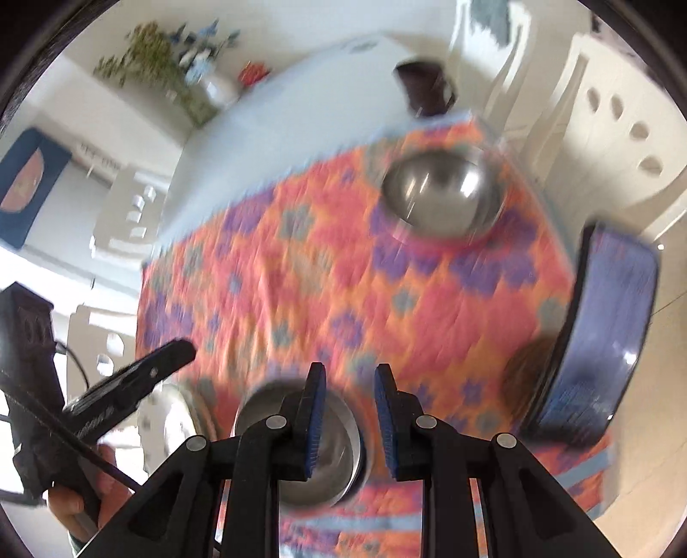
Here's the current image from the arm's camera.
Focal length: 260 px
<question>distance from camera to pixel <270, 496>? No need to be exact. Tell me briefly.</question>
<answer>Looks like 51 mm.</answer>
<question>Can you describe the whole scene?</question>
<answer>A table covered with a bright floral cloth holds shiny metal bowls, a phone propped upright and a dark jug, with a vase of flowers toward the far end. White chairs with cut-out holes stand around the table. Black gripper jaws reach in from the bottom, and a hand holds another black device at the left.</answer>
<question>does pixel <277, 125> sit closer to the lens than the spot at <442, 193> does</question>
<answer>No</answer>
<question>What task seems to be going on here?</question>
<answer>Handling metal bowls on a table</answer>
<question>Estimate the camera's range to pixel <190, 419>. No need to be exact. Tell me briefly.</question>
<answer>Estimated at 268 mm.</answer>
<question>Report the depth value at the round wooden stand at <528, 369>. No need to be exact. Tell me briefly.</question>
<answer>195 mm or so.</answer>
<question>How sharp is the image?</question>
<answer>The image is rather soft and blurry, especially in the background.</answer>
